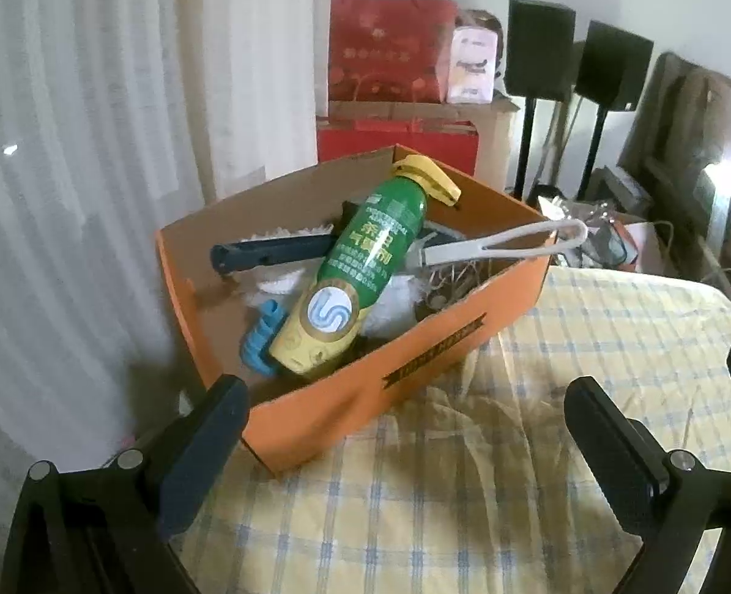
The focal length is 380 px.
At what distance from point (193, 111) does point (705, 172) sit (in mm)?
979

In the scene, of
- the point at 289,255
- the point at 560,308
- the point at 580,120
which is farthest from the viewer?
the point at 580,120

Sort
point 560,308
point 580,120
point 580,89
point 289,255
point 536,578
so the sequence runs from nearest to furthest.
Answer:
point 536,578, point 289,255, point 560,308, point 580,89, point 580,120

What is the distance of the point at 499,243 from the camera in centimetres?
27.7

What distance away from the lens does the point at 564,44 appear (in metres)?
0.581

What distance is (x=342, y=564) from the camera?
0.660 feet

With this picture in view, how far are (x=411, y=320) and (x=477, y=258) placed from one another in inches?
3.30

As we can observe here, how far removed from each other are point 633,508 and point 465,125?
2.242 ft

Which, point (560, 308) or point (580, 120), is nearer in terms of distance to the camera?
point (560, 308)

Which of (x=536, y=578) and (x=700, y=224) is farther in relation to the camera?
(x=700, y=224)

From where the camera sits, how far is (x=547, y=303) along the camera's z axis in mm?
370

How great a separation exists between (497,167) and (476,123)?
0.108 m

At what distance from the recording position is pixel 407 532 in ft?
0.708

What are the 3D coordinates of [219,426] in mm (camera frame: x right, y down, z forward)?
(-38, 34, 90)

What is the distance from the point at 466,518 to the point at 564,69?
83.7cm

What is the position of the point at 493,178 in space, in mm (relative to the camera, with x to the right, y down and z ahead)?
(271, -250, 743)

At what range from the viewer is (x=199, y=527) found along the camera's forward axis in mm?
216

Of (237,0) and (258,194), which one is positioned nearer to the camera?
(237,0)

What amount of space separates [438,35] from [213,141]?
0.477 meters

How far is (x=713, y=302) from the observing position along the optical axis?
34.9 cm

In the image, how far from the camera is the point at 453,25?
1.807ft

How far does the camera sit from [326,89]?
629 mm

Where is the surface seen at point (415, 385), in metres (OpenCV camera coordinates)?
(0.038, 0.070, 0.289)
